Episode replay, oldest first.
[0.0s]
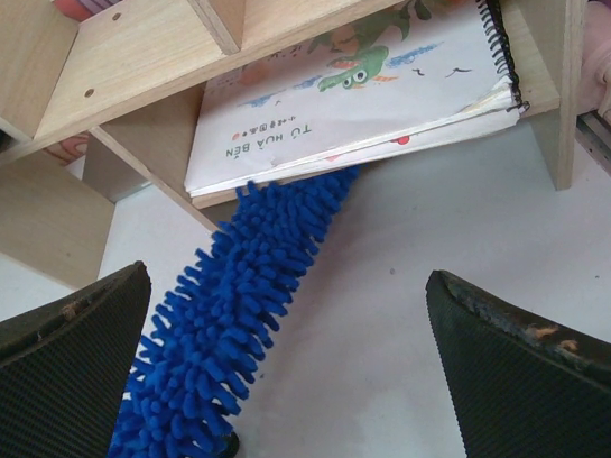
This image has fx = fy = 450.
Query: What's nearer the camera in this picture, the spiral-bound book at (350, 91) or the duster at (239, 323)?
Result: the duster
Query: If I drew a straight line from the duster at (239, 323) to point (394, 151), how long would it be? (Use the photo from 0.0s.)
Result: 173 mm
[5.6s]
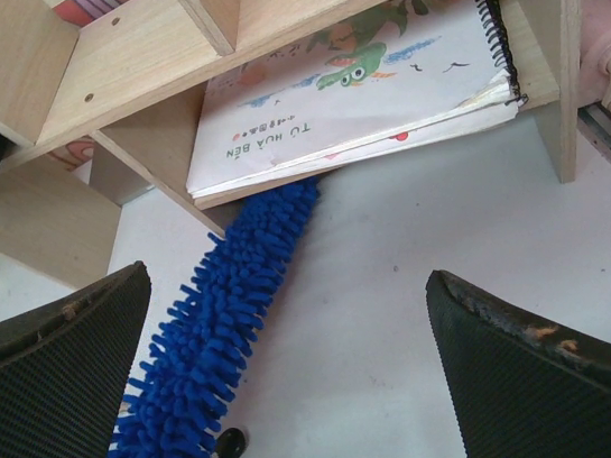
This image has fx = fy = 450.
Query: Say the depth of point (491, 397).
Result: 104 mm
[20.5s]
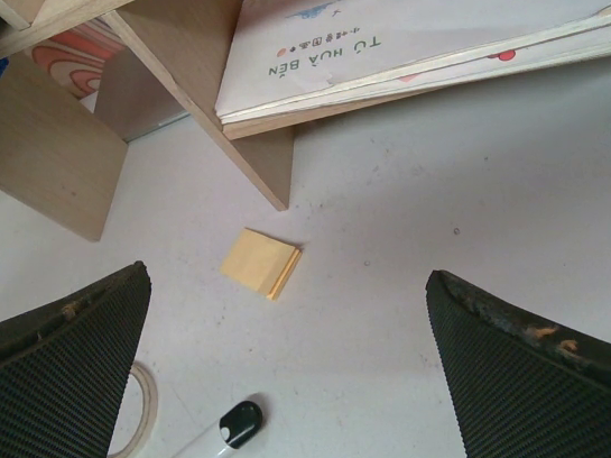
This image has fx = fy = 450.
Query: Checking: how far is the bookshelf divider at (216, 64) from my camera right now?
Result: 349 mm
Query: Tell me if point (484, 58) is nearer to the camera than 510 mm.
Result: yes
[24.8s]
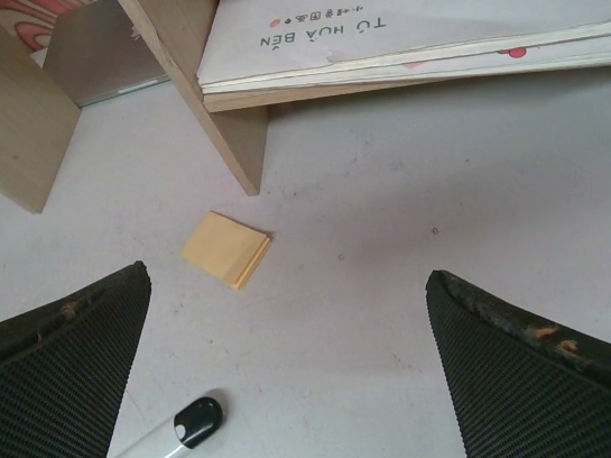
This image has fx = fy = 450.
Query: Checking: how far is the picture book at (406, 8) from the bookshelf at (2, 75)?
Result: 399 mm
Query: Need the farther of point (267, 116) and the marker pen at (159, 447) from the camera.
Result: point (267, 116)
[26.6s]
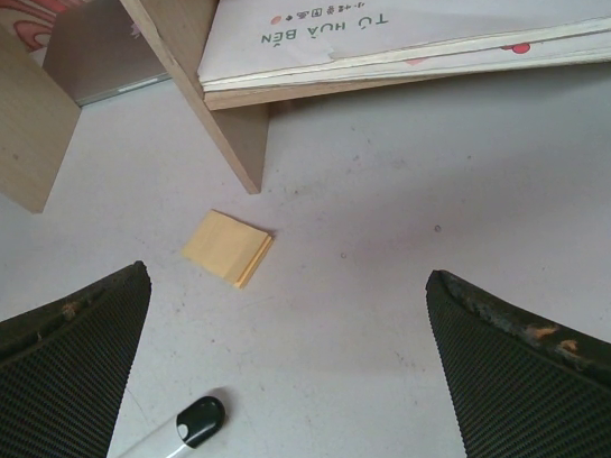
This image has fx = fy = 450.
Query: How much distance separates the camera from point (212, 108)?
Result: 313 mm
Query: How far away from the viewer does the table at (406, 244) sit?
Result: 354 mm
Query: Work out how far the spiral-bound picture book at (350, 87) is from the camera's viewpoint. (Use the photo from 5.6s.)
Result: 371 mm
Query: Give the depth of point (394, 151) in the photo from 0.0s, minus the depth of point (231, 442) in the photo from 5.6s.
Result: -61 mm
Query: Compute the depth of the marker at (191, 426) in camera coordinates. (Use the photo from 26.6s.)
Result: 309 mm
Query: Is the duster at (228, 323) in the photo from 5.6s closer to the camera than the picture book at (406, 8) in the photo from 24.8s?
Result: no
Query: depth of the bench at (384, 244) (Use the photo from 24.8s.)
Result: 360 mm
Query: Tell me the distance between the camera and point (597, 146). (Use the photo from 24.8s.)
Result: 355 mm
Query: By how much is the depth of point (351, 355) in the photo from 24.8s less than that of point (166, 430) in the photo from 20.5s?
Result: 56 mm
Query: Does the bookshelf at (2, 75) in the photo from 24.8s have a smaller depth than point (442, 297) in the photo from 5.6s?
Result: no
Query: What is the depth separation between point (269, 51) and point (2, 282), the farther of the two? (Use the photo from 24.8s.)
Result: 146 mm
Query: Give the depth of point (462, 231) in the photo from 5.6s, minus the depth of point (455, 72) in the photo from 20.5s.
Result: 150 mm
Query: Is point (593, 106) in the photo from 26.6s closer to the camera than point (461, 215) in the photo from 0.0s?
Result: yes
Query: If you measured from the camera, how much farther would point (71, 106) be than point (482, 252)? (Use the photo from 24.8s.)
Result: 186 mm
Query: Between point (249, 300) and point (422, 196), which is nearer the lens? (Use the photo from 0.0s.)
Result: point (249, 300)
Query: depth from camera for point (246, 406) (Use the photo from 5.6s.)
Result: 432 mm
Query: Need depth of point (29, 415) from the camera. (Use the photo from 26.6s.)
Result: 82 mm
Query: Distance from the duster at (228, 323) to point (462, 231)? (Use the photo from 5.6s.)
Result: 232 mm
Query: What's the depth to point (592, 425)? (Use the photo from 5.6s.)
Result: 70 mm
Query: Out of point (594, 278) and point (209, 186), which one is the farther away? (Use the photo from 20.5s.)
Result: point (209, 186)
